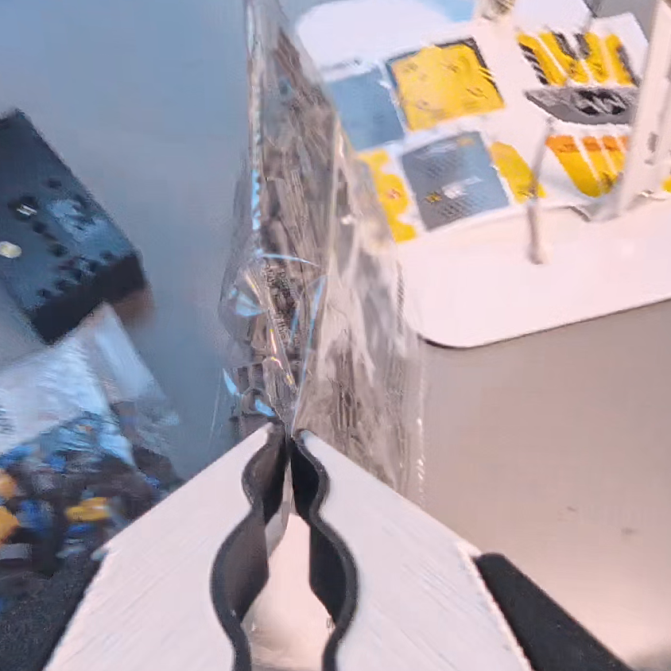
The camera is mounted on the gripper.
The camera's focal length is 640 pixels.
**Guess how far pixel 340,515 is from the lens.**
10.1 cm

**Looking at this photo, what's the depth of pixel 104,73?**
38.8 cm

**Is pixel 286,84 in excess of 39 cm from the lens?**
no

**Which has the larger depth value, pixel 350,501 or pixel 144,261?**
pixel 144,261

